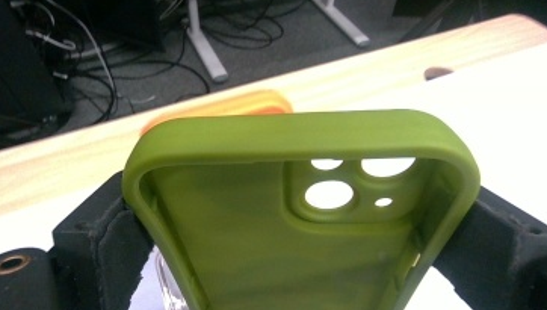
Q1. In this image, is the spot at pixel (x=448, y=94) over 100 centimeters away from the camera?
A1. no

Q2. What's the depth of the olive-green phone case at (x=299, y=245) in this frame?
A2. approximately 9.2 centimeters

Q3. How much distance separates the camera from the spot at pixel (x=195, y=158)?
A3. approximately 6.3 centimeters

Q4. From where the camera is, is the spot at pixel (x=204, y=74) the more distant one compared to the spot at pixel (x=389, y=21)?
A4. no

